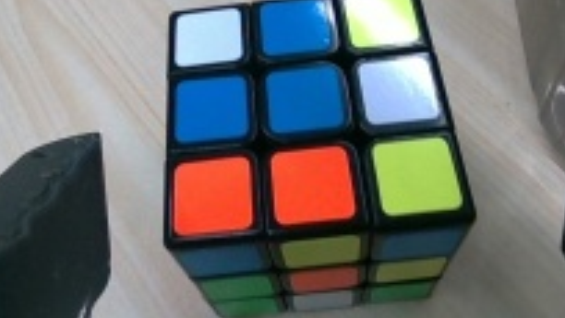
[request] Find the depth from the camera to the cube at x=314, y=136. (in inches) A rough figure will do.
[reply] 5 inches
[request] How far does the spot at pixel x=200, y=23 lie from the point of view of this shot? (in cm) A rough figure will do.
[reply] 13 centimetres
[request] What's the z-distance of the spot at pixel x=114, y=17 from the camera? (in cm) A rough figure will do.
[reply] 21 centimetres
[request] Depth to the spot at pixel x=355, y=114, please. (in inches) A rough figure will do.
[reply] 5 inches
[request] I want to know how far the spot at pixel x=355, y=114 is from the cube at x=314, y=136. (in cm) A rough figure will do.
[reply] 1 centimetre
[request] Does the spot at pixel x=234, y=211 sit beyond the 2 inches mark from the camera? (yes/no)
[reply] yes
